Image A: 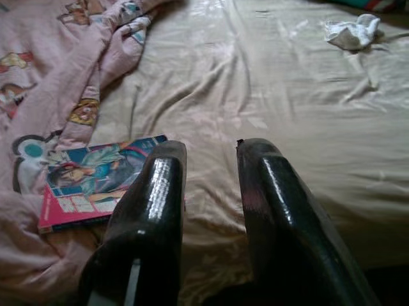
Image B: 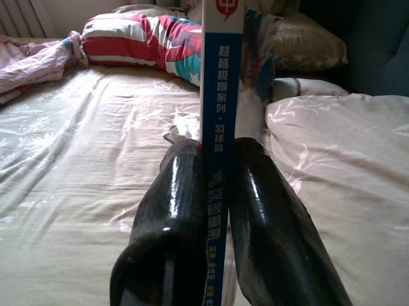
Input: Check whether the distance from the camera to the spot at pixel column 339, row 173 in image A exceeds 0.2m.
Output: Yes
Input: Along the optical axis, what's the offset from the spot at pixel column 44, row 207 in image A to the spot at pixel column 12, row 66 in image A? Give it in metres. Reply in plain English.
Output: The spot at pixel column 12, row 66 in image A is farther from the camera than the spot at pixel column 44, row 207 in image A by 0.269m.
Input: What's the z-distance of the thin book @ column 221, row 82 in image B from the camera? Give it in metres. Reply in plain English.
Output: The thin book @ column 221, row 82 in image B is at a depth of 0.075m.
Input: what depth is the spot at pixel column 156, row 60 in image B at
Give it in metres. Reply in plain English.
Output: The z-distance from the camera to the spot at pixel column 156, row 60 in image B is 0.990m.
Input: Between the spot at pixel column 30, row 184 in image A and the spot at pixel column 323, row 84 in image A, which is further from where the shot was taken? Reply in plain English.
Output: Between the spot at pixel column 323, row 84 in image A and the spot at pixel column 30, row 184 in image A, the one lying at greater depth is the spot at pixel column 323, row 84 in image A.
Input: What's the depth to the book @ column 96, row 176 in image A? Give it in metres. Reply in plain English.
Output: Looking through the camera, the book @ column 96, row 176 in image A is about 0.426m away.
